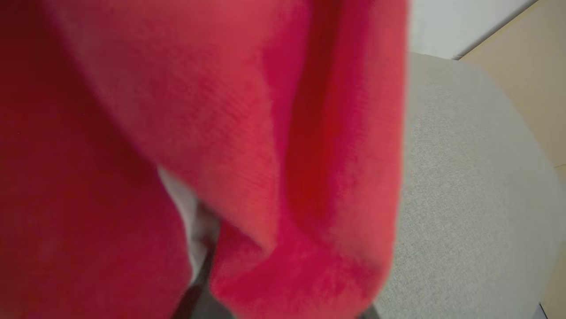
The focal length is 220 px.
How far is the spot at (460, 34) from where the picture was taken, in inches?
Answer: 22.6 inches
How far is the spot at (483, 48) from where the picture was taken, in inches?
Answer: 25.2 inches
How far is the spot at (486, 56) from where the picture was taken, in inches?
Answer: 26.7 inches
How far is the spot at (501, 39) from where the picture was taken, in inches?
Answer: 24.5 inches
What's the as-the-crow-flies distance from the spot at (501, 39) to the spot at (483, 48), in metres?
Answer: 0.054 metres
